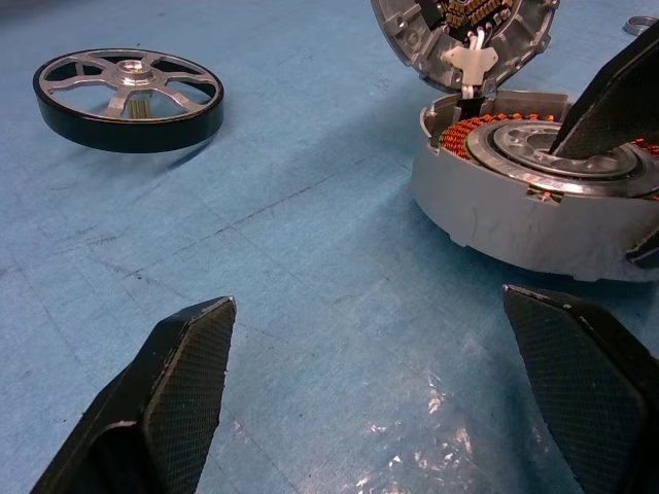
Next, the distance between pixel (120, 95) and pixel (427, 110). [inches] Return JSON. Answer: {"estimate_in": 5.5}
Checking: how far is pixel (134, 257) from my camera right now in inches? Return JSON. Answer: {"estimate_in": 6.3}
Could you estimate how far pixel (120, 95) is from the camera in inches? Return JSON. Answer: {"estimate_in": 7.4}
